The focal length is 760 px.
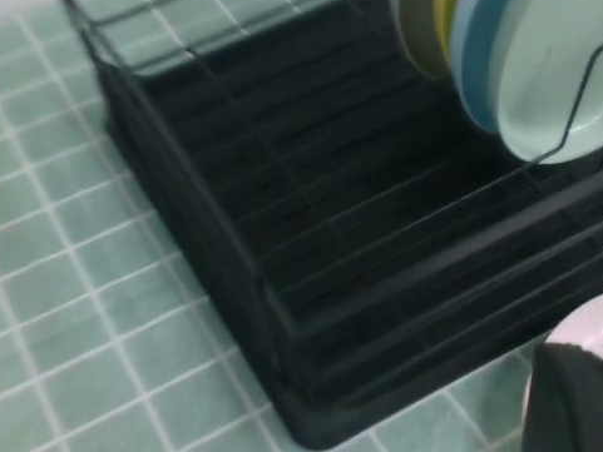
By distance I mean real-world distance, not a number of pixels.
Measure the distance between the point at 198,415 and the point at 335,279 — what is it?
0.358ft

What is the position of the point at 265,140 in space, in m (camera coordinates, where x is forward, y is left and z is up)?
(0.511, 0.024, 0.057)

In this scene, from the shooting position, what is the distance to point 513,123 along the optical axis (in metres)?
0.427

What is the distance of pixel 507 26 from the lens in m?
0.385

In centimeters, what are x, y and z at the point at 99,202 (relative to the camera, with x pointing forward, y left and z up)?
(51.5, 13.6, 1.6)

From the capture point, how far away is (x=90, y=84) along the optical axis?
0.588 metres

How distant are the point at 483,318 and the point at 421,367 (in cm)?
4.6

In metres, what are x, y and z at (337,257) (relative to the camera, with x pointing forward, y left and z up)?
(0.455, -0.022, -0.019)

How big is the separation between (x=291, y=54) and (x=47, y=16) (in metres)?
0.225

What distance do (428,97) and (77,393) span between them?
29.8 centimetres

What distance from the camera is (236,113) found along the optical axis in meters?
0.536

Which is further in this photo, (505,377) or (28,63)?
(28,63)

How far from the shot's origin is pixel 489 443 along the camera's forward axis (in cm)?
39.1

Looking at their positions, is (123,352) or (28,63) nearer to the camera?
(123,352)

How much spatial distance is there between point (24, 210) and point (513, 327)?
32.5 cm

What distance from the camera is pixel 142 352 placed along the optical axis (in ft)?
1.452

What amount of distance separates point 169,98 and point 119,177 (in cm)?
7.3

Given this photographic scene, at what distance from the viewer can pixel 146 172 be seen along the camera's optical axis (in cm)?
50.2

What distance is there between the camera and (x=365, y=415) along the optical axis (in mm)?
392

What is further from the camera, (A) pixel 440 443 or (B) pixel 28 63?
(B) pixel 28 63

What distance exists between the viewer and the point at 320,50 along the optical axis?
0.566 meters
